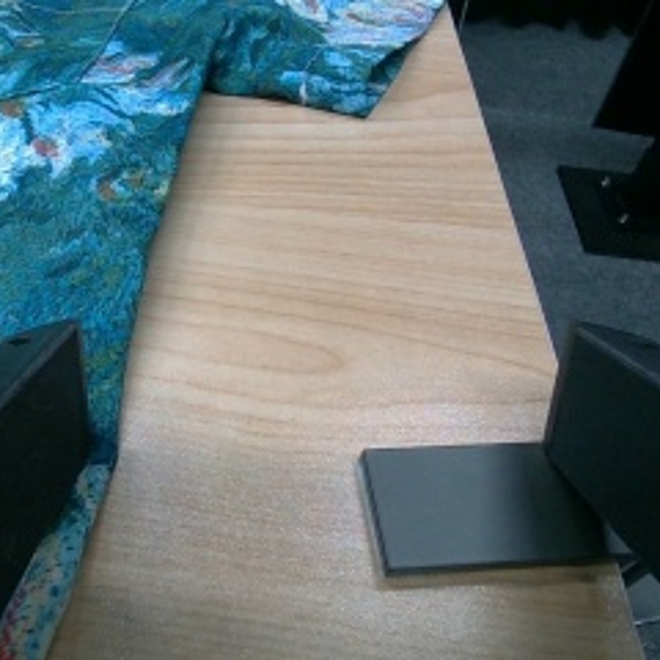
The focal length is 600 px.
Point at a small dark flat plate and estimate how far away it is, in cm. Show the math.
Location: (479, 507)
Endpoints: (479, 445), (487, 568)
Size in the image = √((487 - 479)² + (568 - 445)²) = 123 px
Real size ≈ 2.1 cm
Distance = focal length × real size / size in the image = 600 × 2.1 / 123 = 10.2 cm
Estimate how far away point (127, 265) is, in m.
0.124
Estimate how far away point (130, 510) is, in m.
0.097
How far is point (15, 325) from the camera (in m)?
0.117
